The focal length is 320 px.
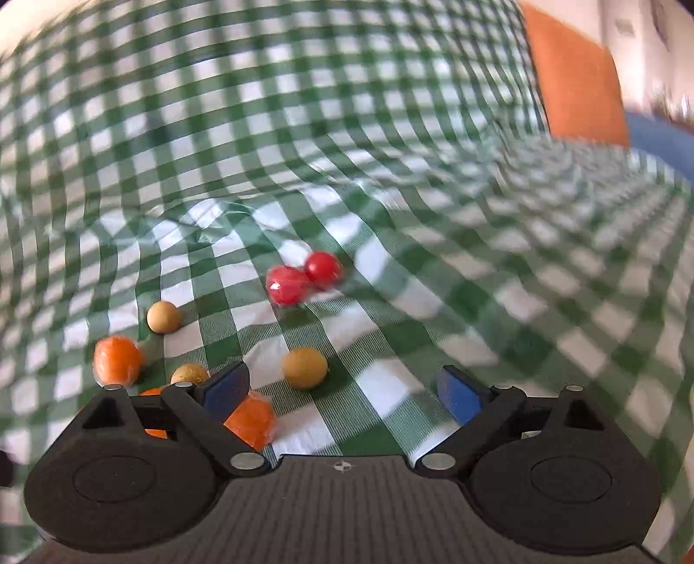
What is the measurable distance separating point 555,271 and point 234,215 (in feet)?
1.031

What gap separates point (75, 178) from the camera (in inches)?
13.18

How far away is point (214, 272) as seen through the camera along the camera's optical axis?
11.19 inches

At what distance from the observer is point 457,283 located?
217 mm

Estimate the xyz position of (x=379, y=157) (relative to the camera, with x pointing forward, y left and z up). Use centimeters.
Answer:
(44.8, -5.1, 19.7)

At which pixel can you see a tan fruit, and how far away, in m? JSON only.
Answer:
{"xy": [305, 368], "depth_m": 0.182}

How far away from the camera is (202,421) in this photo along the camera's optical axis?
2.75 inches

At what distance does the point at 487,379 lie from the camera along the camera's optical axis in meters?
0.166

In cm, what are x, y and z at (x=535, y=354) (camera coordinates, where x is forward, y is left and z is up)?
(16.4, -11.2, -3.7)

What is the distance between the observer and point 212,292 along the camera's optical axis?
26.4 centimetres

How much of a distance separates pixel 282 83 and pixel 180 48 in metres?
0.179

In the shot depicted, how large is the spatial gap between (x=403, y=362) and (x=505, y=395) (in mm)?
108

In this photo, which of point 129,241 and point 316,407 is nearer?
point 316,407

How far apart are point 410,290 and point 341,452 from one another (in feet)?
0.422

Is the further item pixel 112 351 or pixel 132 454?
pixel 112 351

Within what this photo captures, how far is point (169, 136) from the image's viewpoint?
15.07 inches

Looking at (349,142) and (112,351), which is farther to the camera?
(349,142)

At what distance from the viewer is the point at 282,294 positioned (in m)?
0.242
